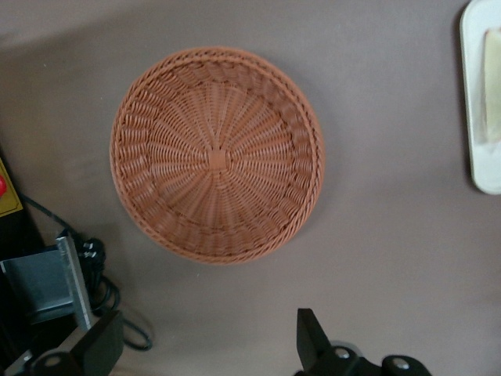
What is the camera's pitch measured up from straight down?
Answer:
about 13°
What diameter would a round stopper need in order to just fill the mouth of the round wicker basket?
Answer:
about 10.9 in
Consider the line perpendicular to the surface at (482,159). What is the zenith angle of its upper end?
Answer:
about 1°
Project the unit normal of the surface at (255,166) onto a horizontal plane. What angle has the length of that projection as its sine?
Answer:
about 2°
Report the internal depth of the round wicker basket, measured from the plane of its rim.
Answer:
about 1.8 in
